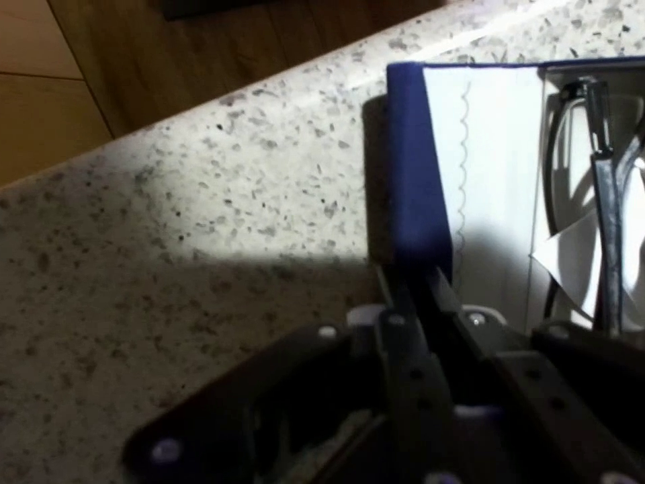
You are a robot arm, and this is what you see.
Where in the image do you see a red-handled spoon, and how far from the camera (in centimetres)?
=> This image doesn't seem to have a red-handled spoon in it.
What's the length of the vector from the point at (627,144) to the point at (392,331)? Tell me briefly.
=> That's roughly 11.9 centimetres.
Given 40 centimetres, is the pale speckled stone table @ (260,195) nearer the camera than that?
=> yes
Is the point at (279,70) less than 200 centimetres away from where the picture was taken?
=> yes
